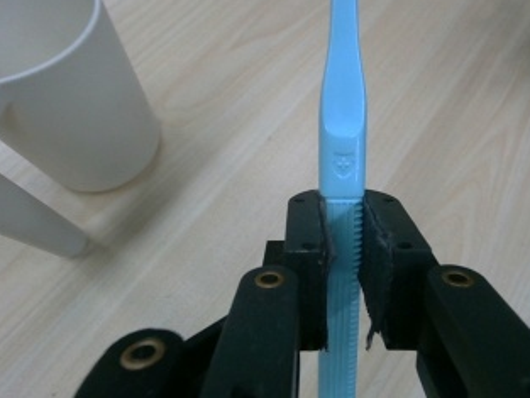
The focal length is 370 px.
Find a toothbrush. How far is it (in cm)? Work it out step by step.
Pixel: (342, 109)
Endpoints: (322, 193), (363, 193)
Apparent span = 363 - 322 = 41 px
Physical span ≈ 1.0 cm
Distance = focal length · physical span / apparent span = 370 · 1.0 / 41 = 9.0 cm
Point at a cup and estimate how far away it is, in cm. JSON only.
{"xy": [48, 93], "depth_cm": 14.2}
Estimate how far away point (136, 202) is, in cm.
21.7
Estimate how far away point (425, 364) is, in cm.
7.2
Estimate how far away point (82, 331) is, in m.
0.186
